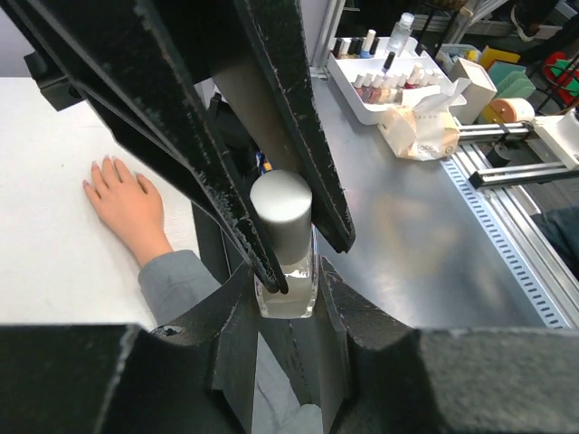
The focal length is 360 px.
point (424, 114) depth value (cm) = 68
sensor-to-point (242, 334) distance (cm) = 9
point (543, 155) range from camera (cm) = 80
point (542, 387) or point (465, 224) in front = point (542, 387)
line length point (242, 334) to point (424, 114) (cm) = 69
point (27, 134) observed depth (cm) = 56
